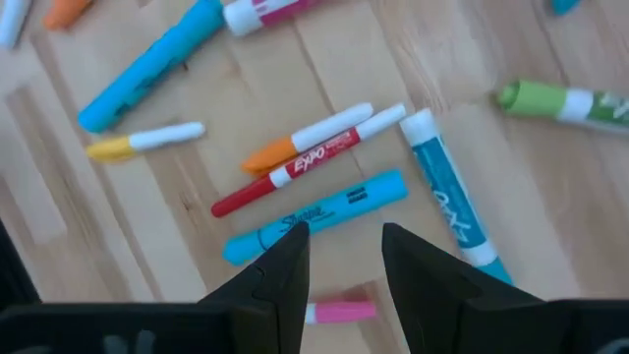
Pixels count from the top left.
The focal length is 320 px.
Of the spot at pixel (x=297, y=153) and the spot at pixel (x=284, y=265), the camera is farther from the spot at pixel (x=297, y=153).
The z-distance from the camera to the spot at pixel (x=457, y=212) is 17.4 cm.
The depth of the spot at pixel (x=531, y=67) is 17.5 cm.
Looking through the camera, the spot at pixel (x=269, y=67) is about 20.0 cm away.
